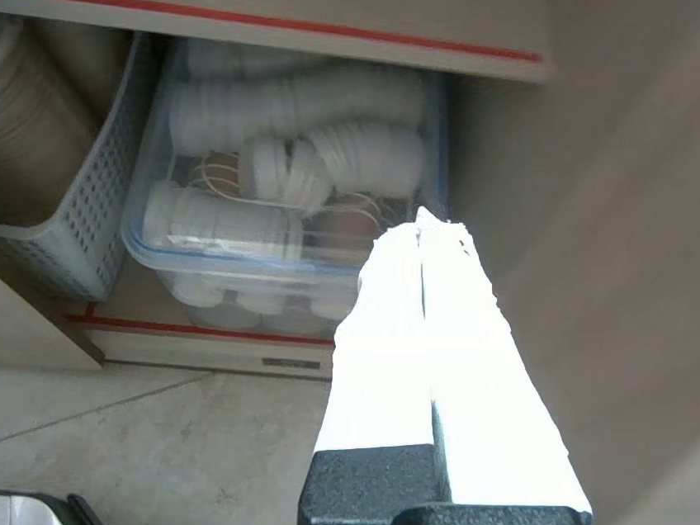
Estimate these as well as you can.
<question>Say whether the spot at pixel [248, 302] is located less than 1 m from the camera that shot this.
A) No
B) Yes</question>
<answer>B</answer>
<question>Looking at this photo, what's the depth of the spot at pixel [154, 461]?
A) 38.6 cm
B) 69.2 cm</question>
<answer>B</answer>
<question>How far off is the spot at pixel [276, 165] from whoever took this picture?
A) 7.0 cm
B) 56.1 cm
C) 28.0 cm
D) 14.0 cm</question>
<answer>B</answer>
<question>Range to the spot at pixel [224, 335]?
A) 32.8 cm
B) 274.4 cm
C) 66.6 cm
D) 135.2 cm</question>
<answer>C</answer>
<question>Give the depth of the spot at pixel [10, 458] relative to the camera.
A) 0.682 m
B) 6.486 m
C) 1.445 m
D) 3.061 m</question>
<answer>A</answer>
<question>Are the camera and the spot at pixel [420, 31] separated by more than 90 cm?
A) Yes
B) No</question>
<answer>B</answer>
